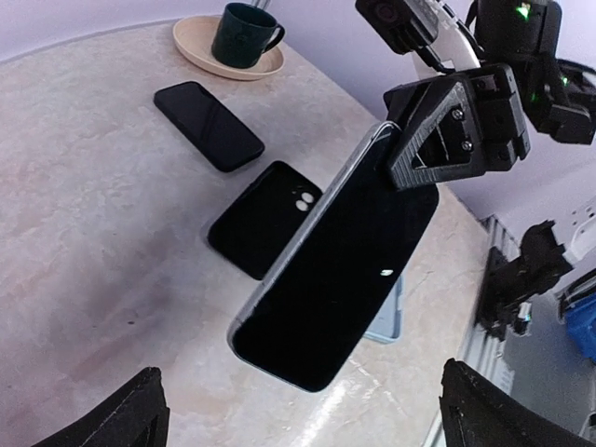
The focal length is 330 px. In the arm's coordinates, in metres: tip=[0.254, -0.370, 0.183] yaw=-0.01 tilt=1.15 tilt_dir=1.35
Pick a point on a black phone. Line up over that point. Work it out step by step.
Black phone: pixel (255, 228)
Spot straight below the gripper: (204, 413)
Offset right in the image: about 0.030 m
Offset up in the image: about 0.182 m
Image right, in the arm's axes = (cos(yaw), sin(yaw)) = (cos(-0.01), sin(-0.01)) = (1.000, -0.010)
Image up, in the arm's axes = (-sin(yaw), cos(yaw)) = (0.010, 1.000)
Move = offset right * image right + offset up * image up = 0.030 * (1.000, -0.010) + 0.182 * (0.010, 1.000) = (0.032, 0.182) m
Goal = tip + move = (0.254, -0.370) + (0.032, 0.182) = (0.286, -0.188) m
Distance to move = sqrt(0.032^2 + 0.182^2) = 0.185 m
Already lined up (within 0.02 m)? 0.185 >= 0.02, so no
